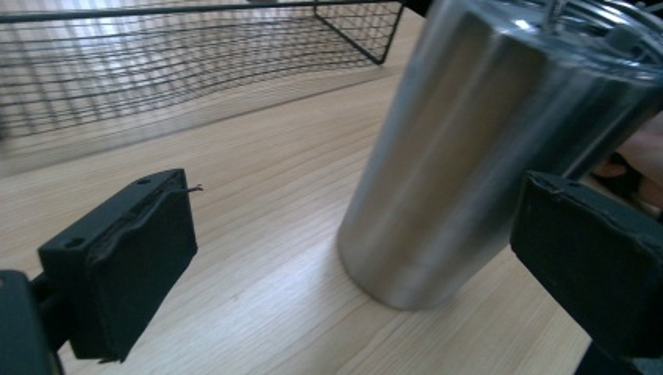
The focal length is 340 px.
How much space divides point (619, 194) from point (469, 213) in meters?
0.311

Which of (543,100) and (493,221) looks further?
(493,221)

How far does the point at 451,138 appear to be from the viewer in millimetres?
138

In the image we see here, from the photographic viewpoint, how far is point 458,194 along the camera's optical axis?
0.150m

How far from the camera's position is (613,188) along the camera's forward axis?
353 millimetres

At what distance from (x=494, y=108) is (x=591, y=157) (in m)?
0.040

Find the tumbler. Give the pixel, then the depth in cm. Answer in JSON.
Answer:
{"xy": [485, 147], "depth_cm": 13.2}

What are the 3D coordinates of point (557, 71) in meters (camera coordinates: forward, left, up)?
(0.107, -0.072, 0.037)

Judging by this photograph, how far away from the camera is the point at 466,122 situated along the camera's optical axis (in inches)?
5.14

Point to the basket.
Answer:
(155, 71)

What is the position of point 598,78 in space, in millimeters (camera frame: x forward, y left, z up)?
(106, -84, 34)

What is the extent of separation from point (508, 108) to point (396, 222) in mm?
81

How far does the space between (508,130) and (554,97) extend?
0.017 metres

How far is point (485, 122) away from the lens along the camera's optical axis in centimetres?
12.6

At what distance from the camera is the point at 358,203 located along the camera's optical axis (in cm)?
20.9

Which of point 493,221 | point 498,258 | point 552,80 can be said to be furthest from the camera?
point 498,258

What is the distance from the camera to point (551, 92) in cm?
11.2

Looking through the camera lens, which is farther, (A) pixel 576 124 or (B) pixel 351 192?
(B) pixel 351 192

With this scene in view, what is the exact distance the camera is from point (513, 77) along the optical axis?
114mm
